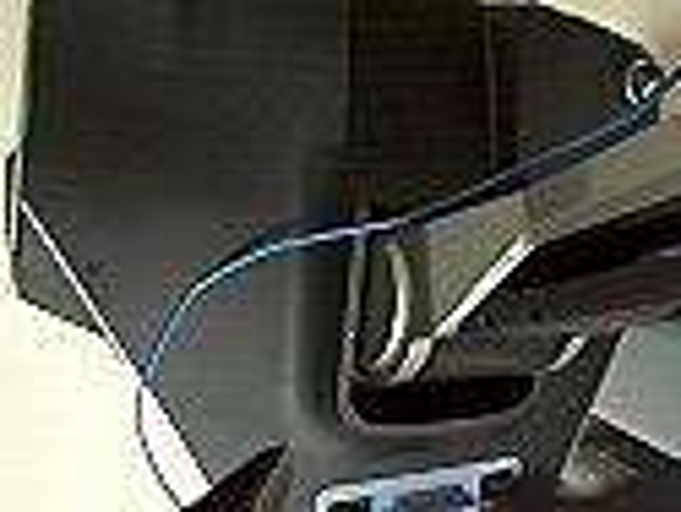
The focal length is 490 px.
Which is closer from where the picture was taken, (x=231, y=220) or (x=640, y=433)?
(x=231, y=220)

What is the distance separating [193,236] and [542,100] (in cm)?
37.9

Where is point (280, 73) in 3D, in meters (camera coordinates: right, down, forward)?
(-0.047, -0.143, 0.389)

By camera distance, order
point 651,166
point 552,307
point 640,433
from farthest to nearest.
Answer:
point 640,433 → point 552,307 → point 651,166

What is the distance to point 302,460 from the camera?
0.38 metres

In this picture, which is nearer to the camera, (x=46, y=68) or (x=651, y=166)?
(x=651, y=166)

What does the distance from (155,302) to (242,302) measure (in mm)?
59

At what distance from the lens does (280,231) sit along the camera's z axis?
0.38 meters

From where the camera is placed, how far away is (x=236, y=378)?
0.36 metres

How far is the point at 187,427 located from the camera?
0.35 m

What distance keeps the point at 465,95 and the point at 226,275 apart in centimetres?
31.4

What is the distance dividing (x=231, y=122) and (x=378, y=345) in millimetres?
198

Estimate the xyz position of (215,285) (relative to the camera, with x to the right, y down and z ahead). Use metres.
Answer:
(-0.090, 0.022, 0.362)

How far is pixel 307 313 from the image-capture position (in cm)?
37.6

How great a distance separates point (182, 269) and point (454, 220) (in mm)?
193

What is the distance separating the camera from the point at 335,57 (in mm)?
405

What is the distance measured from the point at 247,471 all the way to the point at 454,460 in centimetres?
38.1

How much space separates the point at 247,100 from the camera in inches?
14.93

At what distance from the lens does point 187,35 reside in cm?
36.9

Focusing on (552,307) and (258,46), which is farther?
(258,46)

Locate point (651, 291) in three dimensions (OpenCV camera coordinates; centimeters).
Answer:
(13.7, 1.6, 21.3)

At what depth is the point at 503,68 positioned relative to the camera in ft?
1.67

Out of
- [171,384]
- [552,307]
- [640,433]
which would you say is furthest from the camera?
[640,433]
